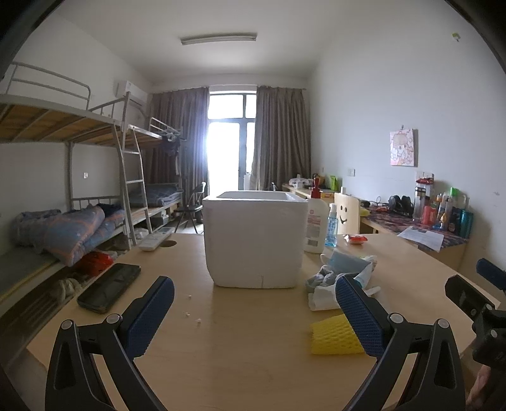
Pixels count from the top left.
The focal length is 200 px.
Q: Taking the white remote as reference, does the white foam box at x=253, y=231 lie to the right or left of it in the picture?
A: right
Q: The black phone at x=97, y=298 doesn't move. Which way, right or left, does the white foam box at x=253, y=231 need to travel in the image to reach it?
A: left
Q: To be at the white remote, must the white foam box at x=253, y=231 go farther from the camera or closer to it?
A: farther
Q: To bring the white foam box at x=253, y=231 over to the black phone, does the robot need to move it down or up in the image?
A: down
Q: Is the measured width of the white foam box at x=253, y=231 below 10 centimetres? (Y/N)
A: N
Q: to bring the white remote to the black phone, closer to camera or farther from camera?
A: closer
